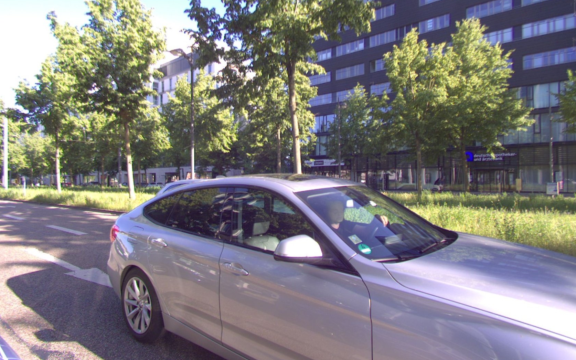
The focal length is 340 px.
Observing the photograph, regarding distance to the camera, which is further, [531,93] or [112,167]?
[112,167]

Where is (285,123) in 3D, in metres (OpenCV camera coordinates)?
(-0.24, -4.03, 25.01)

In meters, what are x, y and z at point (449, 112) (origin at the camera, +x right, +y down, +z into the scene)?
(8.45, -3.47, 18.43)

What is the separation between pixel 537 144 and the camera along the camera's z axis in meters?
36.4

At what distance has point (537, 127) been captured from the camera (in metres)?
36.5

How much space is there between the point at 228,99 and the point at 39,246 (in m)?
6.80

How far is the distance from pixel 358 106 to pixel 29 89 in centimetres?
2681

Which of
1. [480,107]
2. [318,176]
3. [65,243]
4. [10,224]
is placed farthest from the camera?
[480,107]

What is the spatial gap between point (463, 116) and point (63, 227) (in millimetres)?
18239

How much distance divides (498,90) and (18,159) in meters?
91.1

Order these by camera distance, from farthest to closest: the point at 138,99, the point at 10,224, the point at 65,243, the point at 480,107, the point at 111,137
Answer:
the point at 111,137, the point at 480,107, the point at 138,99, the point at 10,224, the point at 65,243

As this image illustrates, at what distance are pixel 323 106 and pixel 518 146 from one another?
24.9 meters

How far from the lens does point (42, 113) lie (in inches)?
896

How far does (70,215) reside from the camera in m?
15.0

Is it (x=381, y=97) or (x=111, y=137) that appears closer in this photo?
(x=381, y=97)

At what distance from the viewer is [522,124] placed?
28.3m

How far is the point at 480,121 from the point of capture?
2694 cm

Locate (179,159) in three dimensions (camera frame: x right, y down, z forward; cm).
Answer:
(-1624, -303, 5044)

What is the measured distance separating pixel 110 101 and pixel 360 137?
22479 mm

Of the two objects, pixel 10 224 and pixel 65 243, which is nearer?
pixel 65 243

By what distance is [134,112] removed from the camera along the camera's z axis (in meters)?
15.8

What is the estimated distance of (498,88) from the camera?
25599mm

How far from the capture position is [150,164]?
58.3 m
